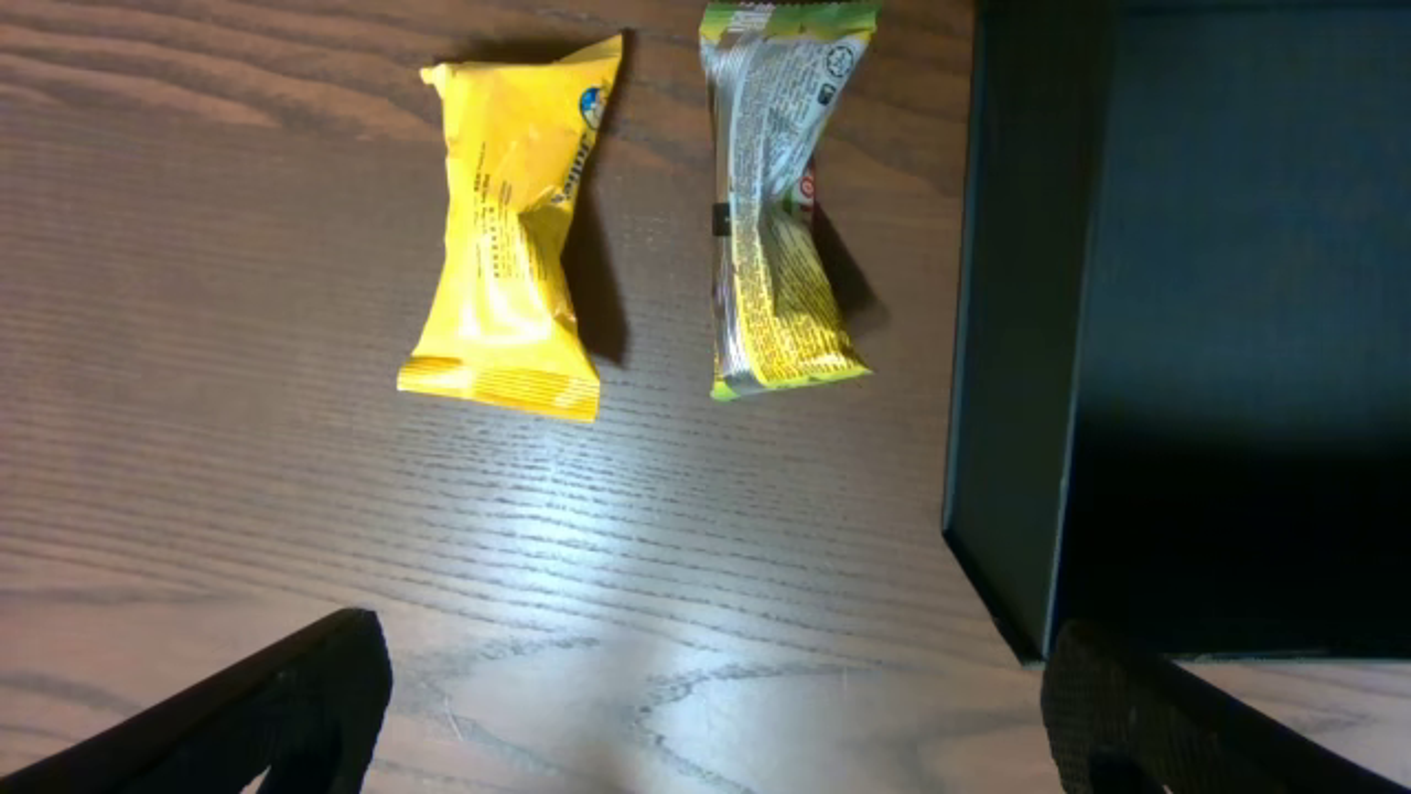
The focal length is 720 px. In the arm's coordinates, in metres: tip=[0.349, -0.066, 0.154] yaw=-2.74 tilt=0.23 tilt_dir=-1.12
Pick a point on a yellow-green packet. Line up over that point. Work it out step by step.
Yellow-green packet: at (781, 51)
Where the gripper would land: (714, 395)
Offset right in the picture ≈ 0.018 m
Offset up in the picture ≈ 0.104 m
Picture right, in the arm's axes = (cos(yaw), sin(yaw)) = (cos(-2.74), sin(-2.74)) = (-0.920, -0.391)
Picture up, in the arm's axes = (-sin(yaw), cos(yaw)) = (0.391, -0.920)
Move = offset right · picture right + offset up · picture up = 0.018 · (-0.920, -0.391) + 0.104 · (0.391, -0.920) = (0.024, -0.103) m
New position = tip + move = (0.349, -0.066) + (0.024, -0.103) = (0.373, -0.169) m
Distance to move = √(0.024² + (-0.103)²) = 0.106 m
Already lined up (within 0.02 m)? 0.106 ≥ 0.02, so no
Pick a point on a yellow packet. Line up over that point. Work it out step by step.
Yellow packet: at (501, 356)
Where the gripper would land: (714, 395)
Offset right in the picture ≈ -0.067 m
Offset up in the picture ≈ 0.016 m
Picture right, in the arm's axes = (cos(yaw), sin(yaw)) = (cos(-2.74), sin(-2.74)) = (-0.920, -0.391)
Picture up, in the arm's axes = (-sin(yaw), cos(yaw)) = (0.391, -0.920)
Move = offset right · picture right + offset up · picture up = -0.067 · (-0.920, -0.391) + 0.016 · (0.391, -0.920) = (0.068, 0.011) m
New position = tip + move = (0.349, -0.066) + (0.068, 0.011) = (0.417, -0.055) m
Distance to move = √(0.068² + 0.011²) = 0.069 m
Already lined up (within 0.02 m)? 0.069 ≥ 0.02, so no
